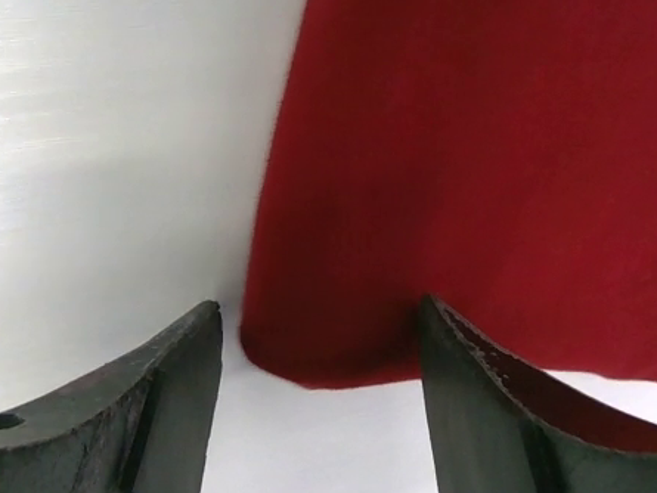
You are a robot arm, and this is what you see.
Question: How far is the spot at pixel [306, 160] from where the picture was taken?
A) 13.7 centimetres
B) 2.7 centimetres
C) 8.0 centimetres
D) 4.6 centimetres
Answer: A)

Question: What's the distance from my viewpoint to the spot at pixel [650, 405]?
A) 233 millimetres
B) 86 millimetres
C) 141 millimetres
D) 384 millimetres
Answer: A)

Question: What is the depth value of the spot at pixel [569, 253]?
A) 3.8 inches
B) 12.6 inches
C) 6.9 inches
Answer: C)

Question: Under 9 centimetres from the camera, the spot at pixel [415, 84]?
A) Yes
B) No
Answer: B)

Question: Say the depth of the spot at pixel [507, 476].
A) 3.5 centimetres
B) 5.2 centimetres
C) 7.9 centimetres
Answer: C)

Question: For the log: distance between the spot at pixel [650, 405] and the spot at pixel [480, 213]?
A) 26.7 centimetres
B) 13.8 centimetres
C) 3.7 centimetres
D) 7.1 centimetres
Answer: B)

